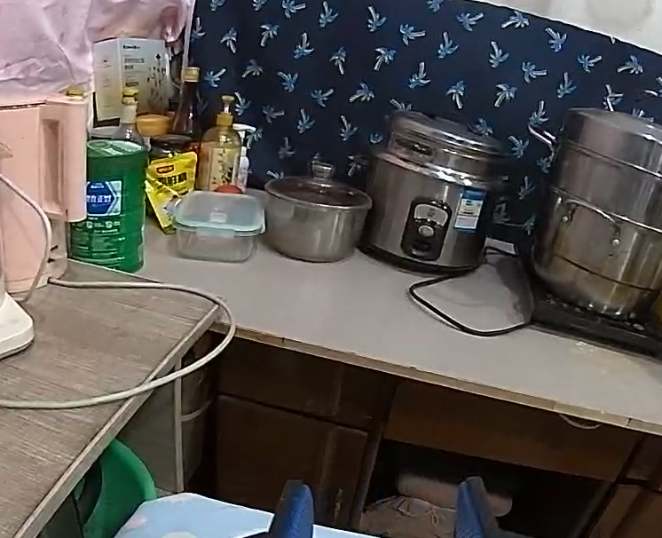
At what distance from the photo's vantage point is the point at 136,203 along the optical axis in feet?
2.460

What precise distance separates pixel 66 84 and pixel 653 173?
97.9 cm

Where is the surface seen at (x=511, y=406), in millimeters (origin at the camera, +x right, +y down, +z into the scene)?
(268, 200, 760)

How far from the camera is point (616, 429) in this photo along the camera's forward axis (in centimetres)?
75.5

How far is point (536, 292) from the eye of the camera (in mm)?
867

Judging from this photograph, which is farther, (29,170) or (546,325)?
(546,325)

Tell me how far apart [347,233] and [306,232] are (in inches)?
2.94

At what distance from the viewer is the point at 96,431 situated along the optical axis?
1.403 ft

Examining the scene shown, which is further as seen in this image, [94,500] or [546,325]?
[546,325]

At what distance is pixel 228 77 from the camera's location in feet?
3.969

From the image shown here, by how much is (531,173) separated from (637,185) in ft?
1.273

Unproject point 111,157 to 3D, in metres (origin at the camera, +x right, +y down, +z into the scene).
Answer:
(-0.299, -0.158, 0.695)

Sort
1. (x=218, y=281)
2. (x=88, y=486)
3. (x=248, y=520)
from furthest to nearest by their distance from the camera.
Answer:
(x=218, y=281) > (x=88, y=486) > (x=248, y=520)

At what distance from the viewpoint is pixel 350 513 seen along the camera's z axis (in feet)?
3.047

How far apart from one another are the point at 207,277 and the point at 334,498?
45.1 centimetres

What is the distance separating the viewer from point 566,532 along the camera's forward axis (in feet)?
2.999

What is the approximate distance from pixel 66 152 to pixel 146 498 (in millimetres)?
454

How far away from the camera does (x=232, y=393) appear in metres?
0.871

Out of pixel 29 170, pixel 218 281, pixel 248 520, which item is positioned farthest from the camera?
pixel 218 281

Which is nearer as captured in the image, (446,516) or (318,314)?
(318,314)

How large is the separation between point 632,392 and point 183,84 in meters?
0.995

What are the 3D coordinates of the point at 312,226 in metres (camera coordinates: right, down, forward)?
(-0.031, -0.071, 0.914)

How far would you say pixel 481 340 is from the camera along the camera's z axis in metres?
0.769
